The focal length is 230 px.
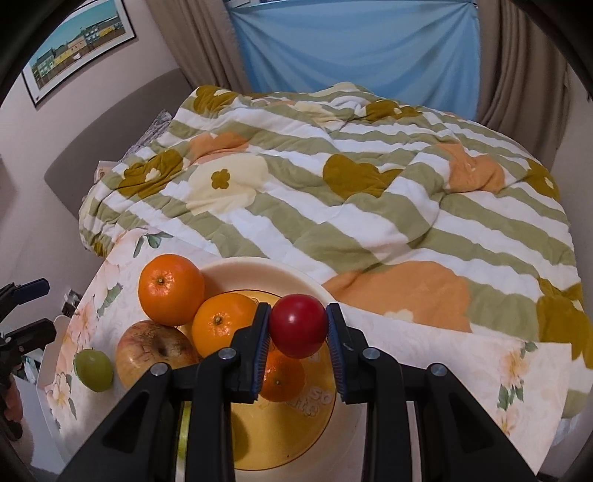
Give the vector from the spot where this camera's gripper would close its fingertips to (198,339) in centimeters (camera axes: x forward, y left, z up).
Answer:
(1.7, 7.3, -2.6)

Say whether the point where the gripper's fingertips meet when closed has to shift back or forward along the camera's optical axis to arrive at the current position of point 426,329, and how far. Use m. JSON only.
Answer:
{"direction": "forward", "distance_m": 0.046}

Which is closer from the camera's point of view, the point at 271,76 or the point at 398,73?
the point at 398,73

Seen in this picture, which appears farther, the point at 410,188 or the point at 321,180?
the point at 321,180

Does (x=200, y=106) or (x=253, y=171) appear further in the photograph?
(x=200, y=106)

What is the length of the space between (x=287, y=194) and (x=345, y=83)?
30.21 inches

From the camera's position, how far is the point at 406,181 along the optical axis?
0.425 meters

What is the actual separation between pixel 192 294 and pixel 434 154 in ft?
1.969

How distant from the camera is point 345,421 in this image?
12.1 centimetres

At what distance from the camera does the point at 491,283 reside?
0.283 m

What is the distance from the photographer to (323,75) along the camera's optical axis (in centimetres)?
98.8

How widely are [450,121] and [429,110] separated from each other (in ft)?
0.328

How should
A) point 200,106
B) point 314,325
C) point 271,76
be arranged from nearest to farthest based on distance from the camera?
1. point 314,325
2. point 200,106
3. point 271,76

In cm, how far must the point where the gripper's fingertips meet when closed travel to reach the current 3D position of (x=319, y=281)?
22.9

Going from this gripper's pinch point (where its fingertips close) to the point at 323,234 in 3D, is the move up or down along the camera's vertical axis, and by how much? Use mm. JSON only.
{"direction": "up", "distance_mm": 69}

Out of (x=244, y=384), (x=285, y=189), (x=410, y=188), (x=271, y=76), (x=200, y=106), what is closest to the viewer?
(x=244, y=384)

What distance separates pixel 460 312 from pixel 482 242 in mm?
216

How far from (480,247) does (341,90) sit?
0.872 metres

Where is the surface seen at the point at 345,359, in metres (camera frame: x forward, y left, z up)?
(0.073, -0.017, -0.038)

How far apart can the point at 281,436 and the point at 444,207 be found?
542 mm

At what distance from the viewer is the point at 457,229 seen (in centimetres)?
41.0

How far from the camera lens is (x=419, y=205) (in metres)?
0.400

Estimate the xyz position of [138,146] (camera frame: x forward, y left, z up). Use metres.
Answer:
(0.904, 0.854, 0.574)

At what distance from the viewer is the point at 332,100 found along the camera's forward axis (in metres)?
0.785

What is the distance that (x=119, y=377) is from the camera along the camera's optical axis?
11.2cm

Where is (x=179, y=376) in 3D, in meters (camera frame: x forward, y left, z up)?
(0.064, 0.041, -0.043)

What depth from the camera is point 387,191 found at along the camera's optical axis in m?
0.410
